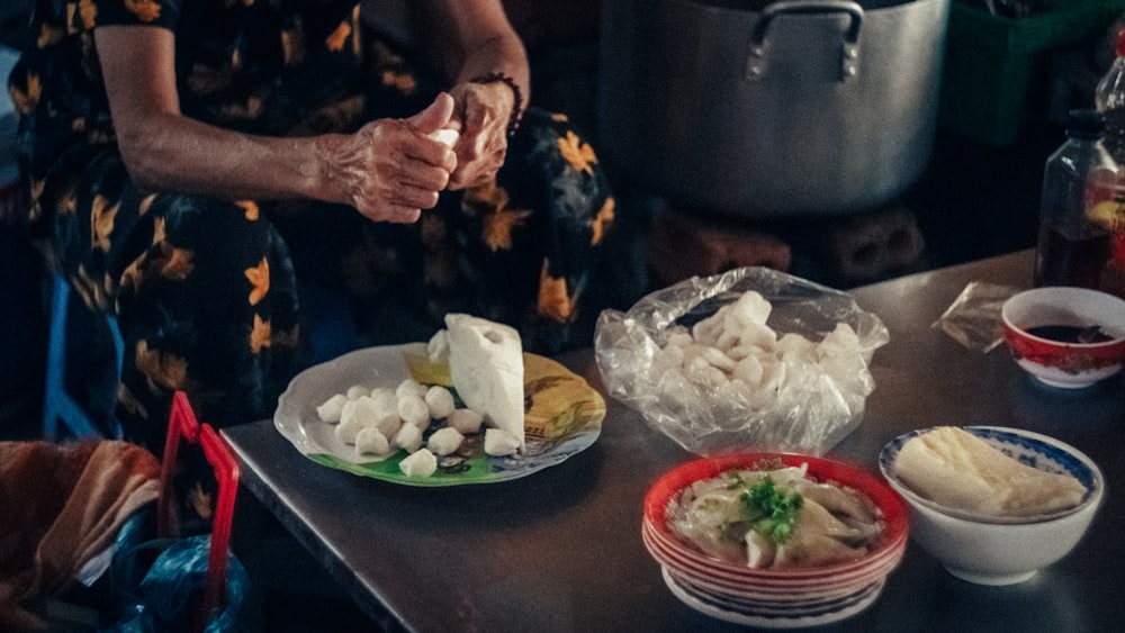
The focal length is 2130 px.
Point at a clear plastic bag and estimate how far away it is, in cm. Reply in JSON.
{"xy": [725, 406], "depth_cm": 156.8}
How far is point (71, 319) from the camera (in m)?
2.12
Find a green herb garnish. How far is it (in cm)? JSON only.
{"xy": [770, 508], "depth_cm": 135.3}
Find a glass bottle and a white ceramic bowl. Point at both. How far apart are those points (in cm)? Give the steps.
Glass bottle: pixel (1076, 206), depth ≈ 180.6 cm
White ceramic bowl: pixel (1007, 536), depth ≈ 135.3 cm
Gap in the image plane ≈ 27.9 cm
Depth gap = 180.6 − 135.3 = 45.3 cm
Total distance = √(gap in the image plane² + depth gap²) = √(27.9² + 45.3²) = 53.2 cm
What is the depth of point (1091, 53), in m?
2.41
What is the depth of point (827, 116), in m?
2.18
